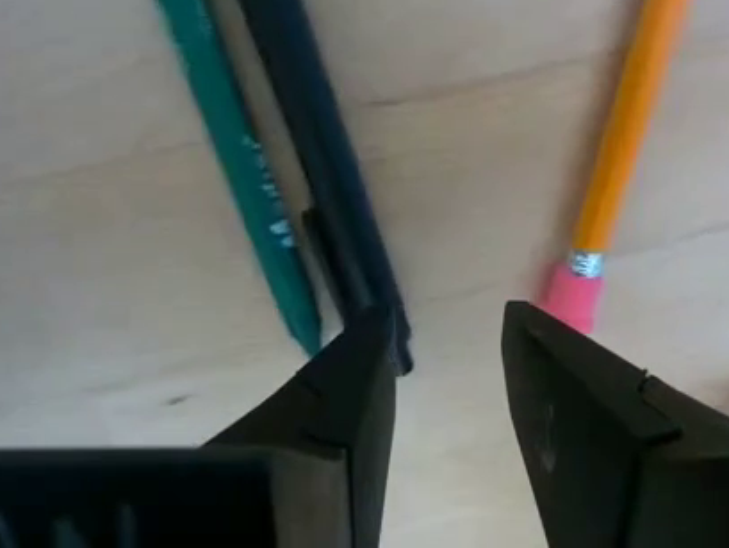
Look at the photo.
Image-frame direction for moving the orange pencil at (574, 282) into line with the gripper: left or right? left
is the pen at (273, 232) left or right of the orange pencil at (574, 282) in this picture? left
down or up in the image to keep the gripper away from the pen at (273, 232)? down
